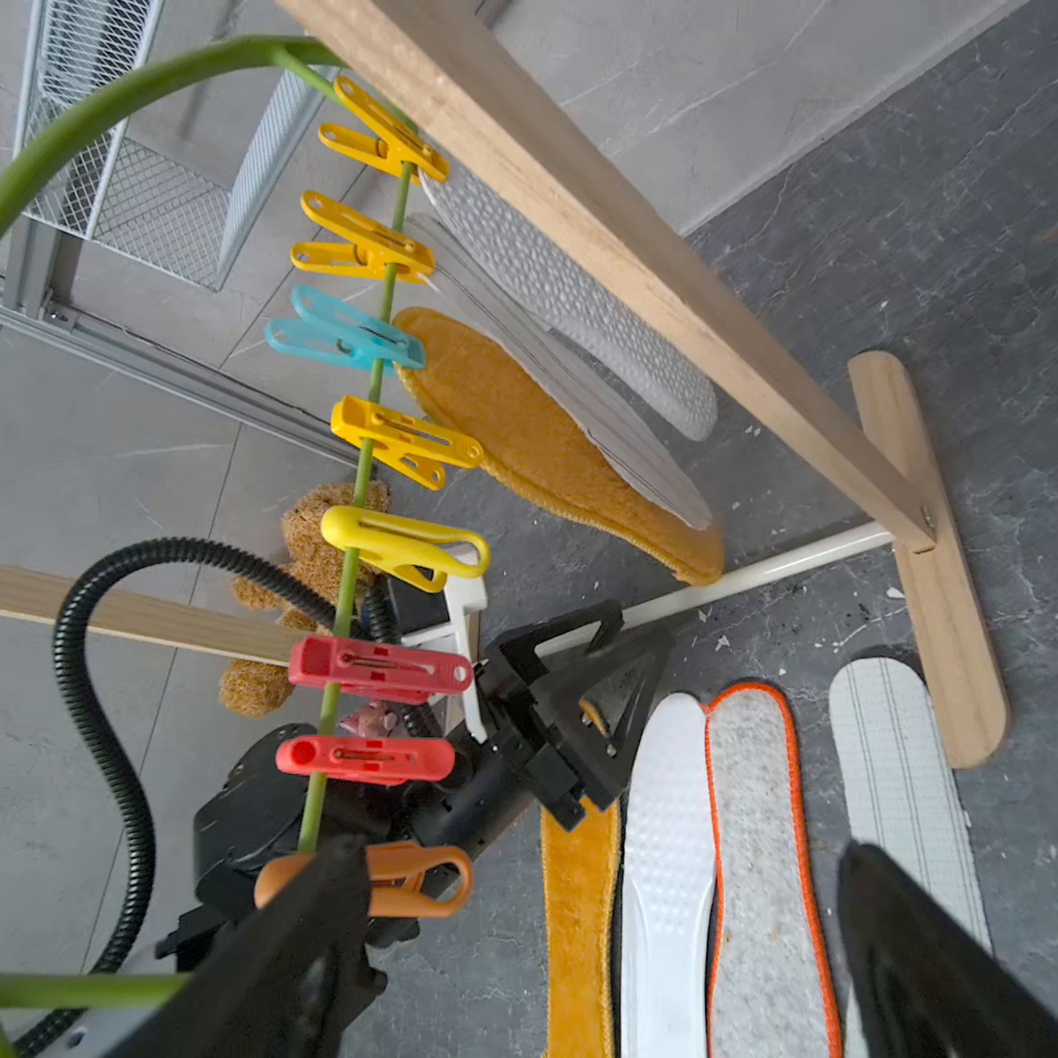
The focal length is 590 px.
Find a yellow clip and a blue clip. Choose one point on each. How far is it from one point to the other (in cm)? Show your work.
Yellow clip: pixel (397, 541), depth ≈ 21.2 cm
Blue clip: pixel (338, 336), depth ≈ 21.7 cm
Gap across the image ≈ 7.4 cm
Depth gap = 21.7 − 21.2 = 0.5 cm
Straight-line distance = √(gap across the image² + depth gap²) = √(7.4² + 0.5²) = 7.4 cm
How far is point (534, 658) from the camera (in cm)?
34.3
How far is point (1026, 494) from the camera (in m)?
0.294
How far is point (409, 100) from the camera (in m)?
0.117
